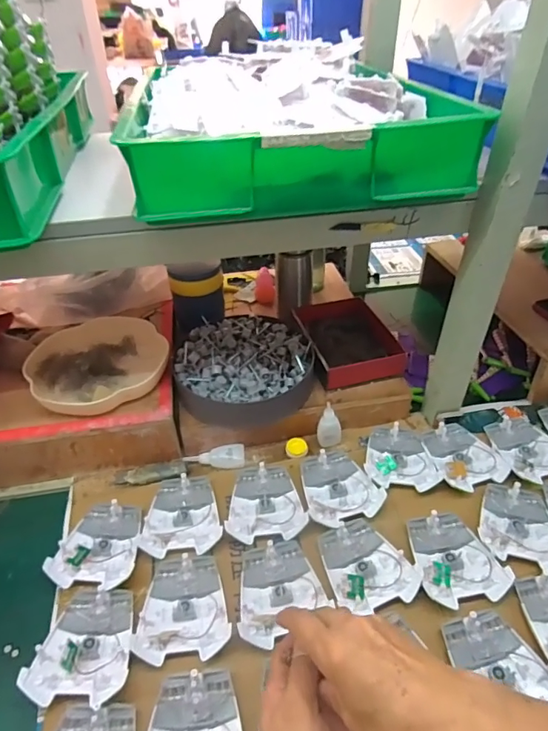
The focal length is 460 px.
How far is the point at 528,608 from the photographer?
19.84 inches

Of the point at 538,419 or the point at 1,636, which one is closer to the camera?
the point at 1,636

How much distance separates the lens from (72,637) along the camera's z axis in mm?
484

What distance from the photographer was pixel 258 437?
687mm

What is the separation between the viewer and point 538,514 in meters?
0.579

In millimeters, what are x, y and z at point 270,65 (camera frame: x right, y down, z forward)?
(-4, -388, 600)

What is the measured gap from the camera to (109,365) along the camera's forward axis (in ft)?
2.269

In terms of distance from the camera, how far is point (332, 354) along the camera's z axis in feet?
2.533

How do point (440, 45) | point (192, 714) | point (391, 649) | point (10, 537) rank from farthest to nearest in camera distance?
point (440, 45) > point (10, 537) > point (192, 714) > point (391, 649)

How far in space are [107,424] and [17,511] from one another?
0.557ft

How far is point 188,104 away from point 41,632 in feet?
1.993

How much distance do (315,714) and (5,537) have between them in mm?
458

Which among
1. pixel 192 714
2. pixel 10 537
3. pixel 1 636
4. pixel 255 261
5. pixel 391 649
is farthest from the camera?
pixel 255 261

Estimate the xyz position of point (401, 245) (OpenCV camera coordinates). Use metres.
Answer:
(0.333, -0.314, 1.208)

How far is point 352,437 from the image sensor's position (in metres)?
0.701

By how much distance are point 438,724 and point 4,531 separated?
1.814 feet

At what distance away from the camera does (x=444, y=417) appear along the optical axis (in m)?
0.704

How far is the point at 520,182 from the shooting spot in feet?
1.577

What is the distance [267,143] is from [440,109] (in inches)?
9.16

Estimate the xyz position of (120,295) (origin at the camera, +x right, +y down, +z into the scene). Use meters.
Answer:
(-0.286, -0.130, 0.861)

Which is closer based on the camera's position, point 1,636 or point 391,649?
point 391,649

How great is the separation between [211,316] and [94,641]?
511 millimetres

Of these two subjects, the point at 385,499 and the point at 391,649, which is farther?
the point at 385,499
